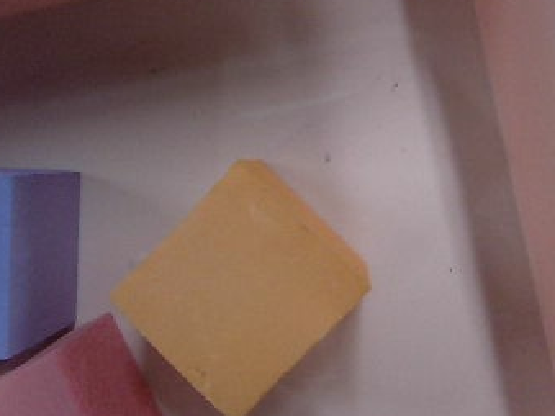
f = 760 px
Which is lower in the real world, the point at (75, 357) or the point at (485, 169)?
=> It's the point at (485, 169).
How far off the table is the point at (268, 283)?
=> It's 6.3 centimeters up.
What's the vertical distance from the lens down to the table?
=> The camera is at 30.6 centimeters.
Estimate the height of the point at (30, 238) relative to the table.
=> Its height is 4.9 centimeters.
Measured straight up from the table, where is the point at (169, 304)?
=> It's 6.3 centimeters up.
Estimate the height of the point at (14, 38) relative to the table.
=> Its height is 0.0 centimeters.
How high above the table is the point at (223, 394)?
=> Its height is 6.3 centimeters.
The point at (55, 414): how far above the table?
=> Its height is 6.2 centimeters.
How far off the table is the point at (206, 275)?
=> It's 6.3 centimeters up.
